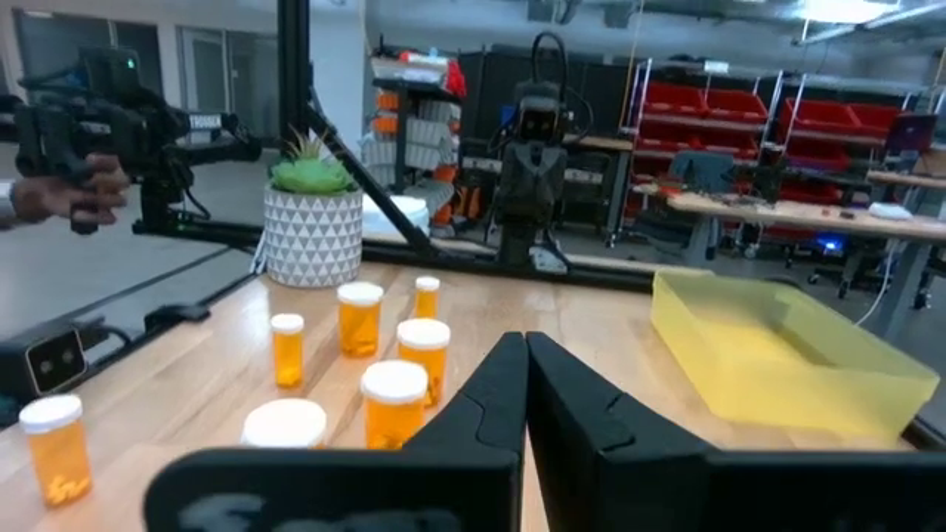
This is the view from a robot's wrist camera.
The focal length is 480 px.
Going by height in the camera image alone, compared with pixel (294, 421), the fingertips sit higher.
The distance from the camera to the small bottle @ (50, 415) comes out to 26.7cm.
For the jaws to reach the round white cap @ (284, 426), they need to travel 11.9cm to the left, 12.4cm down and 12.6cm forward.
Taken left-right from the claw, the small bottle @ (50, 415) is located 24.9cm to the left.
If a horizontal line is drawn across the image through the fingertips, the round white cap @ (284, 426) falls below it.
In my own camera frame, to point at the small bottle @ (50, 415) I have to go down.
